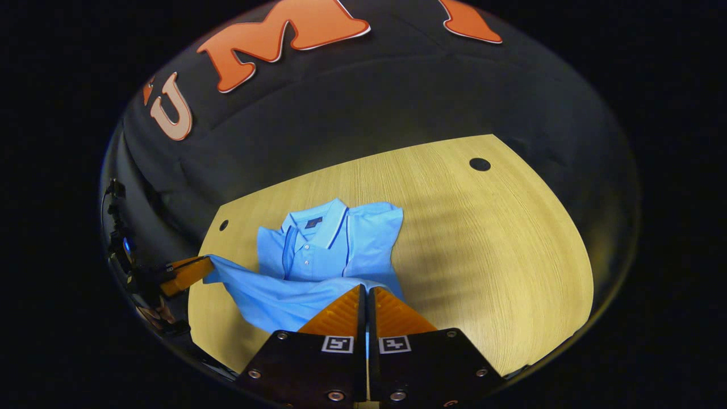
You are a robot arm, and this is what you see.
Input: Compute the depth of the spot at pixel x=387, y=86 in camera coordinates.
Output: 29.9 centimeters
Input: Work out how far the spot at pixel x=349, y=321 is from the camera's viewpoint.
Output: 8.7 centimeters
Input: Is the spot at pixel x=324, y=93 in front of the spot at pixel x=236, y=144, as seen from the camera? (Y/N)
Output: Y
